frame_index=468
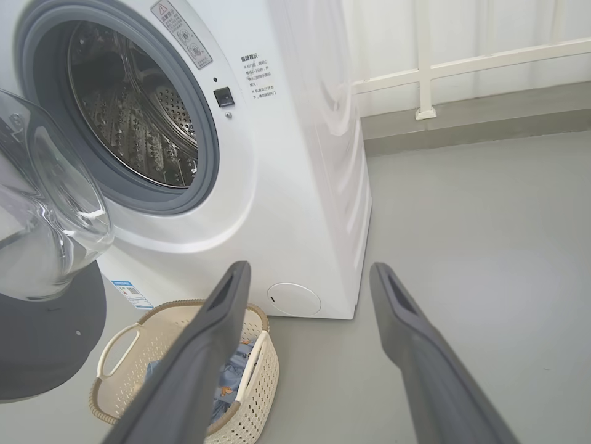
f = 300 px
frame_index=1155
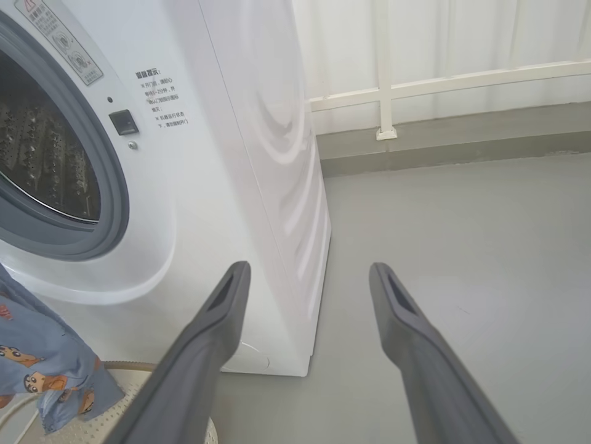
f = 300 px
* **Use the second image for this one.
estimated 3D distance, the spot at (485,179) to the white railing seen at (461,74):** 385 mm
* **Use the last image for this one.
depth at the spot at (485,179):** 904 mm
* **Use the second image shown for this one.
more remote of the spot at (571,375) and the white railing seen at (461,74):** the white railing seen at (461,74)
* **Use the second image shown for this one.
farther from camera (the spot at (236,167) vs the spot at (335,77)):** the spot at (335,77)
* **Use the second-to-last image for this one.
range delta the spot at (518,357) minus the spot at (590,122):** -447 mm
